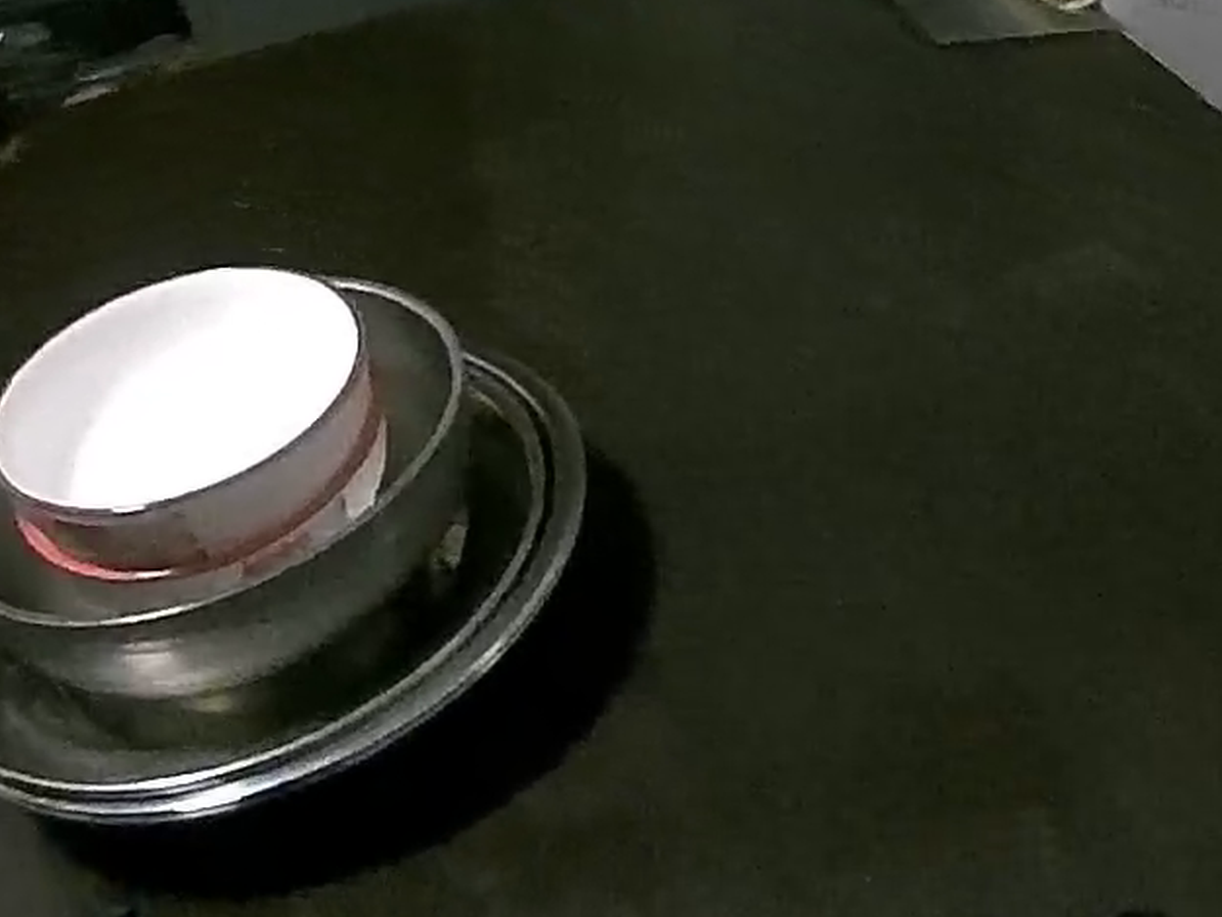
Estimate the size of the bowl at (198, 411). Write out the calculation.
True size ≈ 8.2 cm
Edge pixels: (21, 508), (362, 338)
Size in pixels = √((362 - 21)² + (508 - 338)²) = 381 px
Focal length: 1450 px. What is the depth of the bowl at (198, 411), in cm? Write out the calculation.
Distance from the camera = focal length × true size / size in pixels = 1450 × 8.2 / 381 = 31.2 cm
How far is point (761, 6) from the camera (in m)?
0.597
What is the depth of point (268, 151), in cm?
56.9
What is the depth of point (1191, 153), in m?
0.452
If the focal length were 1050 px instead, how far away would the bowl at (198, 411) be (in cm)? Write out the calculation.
Distance from the camera = focal length × true size / size in pixels = 1050 × 8.2 / 381 = 22.6 cm
